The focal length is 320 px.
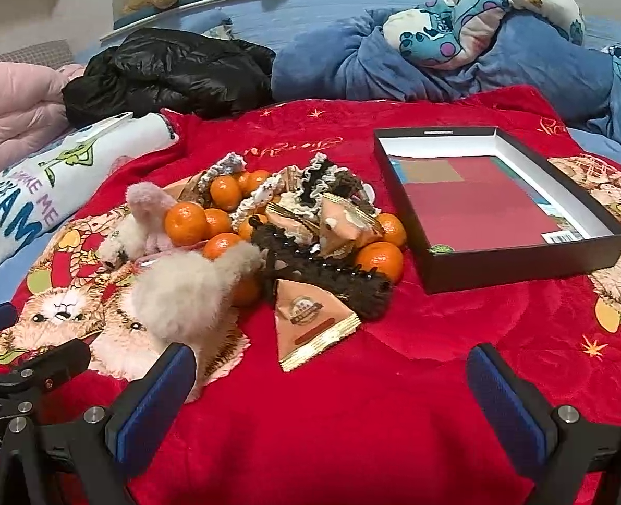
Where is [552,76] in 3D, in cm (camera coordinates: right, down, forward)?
(53.3, -39.6, 48.2)

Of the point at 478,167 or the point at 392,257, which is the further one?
the point at 478,167

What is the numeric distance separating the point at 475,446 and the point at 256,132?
626 mm

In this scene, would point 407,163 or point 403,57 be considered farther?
point 403,57

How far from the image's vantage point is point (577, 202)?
260 millimetres

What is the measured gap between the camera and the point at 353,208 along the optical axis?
0.26 meters

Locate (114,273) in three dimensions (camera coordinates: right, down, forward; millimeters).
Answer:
(-206, 22, 293)

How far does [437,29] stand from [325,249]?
0.74 m

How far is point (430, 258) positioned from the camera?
0.21 m

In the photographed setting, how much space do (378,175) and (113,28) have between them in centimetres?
153.6

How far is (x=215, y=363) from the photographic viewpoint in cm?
20.7

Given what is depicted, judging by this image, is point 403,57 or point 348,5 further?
point 348,5

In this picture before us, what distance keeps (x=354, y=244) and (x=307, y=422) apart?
0.12 m

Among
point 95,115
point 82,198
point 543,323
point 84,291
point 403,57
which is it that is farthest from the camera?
point 95,115

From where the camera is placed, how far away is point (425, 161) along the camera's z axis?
1.345 feet

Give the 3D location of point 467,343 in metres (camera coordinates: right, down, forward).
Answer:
(0.103, 0.061, 0.188)

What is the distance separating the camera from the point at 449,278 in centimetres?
21.5

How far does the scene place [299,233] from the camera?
0.897ft

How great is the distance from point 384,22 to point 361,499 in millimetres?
1000

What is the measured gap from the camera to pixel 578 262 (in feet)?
0.67

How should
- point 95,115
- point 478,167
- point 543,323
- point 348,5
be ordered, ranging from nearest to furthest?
point 543,323, point 478,167, point 95,115, point 348,5

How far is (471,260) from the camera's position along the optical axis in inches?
8.04

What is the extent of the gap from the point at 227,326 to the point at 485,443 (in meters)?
0.19
